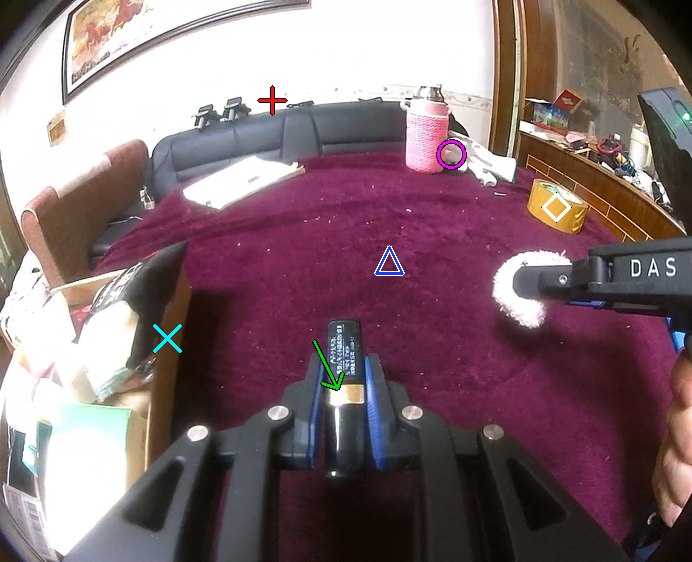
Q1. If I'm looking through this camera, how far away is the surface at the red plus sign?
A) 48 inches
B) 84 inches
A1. A

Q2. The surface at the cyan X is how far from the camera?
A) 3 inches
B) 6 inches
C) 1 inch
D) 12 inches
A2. B

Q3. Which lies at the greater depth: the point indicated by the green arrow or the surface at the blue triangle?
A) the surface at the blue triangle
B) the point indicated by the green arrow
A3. A

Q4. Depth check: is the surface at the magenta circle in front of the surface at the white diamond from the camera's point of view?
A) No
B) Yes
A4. A

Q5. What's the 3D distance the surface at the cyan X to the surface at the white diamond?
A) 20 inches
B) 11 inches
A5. A

